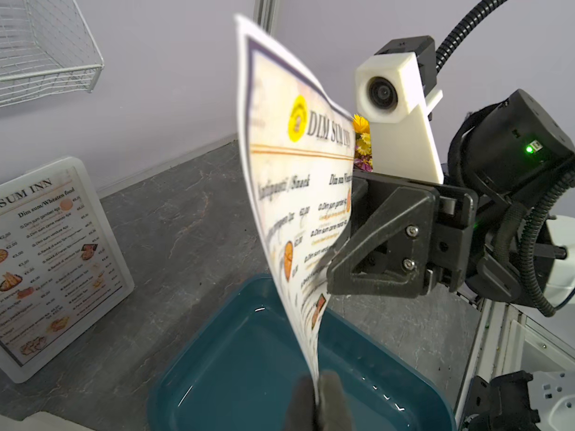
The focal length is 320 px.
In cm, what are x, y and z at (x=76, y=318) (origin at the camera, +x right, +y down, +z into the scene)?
(-28.7, 13.2, 45.7)

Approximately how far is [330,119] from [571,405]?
1.366ft

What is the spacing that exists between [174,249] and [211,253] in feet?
0.217

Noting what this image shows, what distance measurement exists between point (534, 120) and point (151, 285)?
54.6cm

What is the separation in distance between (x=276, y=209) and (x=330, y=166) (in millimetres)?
43

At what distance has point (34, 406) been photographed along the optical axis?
0.409 meters

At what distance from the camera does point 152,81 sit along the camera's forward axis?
64.8cm

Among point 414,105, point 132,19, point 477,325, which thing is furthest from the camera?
point 477,325

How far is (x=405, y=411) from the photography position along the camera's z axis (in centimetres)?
47.4

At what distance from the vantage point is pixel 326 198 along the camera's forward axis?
12.8 centimetres

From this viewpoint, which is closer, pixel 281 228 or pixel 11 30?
pixel 281 228

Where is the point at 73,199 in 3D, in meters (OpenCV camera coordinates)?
(-0.262, -0.019, 0.410)

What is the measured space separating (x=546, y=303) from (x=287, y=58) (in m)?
0.269

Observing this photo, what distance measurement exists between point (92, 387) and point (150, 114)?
18.83 inches

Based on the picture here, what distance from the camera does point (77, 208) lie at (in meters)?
0.417

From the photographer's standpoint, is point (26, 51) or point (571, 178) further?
point (26, 51)

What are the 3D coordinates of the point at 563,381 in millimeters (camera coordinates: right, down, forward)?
(309, 174, 334)

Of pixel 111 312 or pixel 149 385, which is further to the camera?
pixel 111 312

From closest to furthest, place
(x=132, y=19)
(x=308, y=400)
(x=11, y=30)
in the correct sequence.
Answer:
(x=308, y=400) < (x=11, y=30) < (x=132, y=19)

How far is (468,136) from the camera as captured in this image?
20.8 cm

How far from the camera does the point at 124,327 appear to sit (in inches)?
19.35

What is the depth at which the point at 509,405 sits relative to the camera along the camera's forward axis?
37.0 cm

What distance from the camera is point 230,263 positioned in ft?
1.989
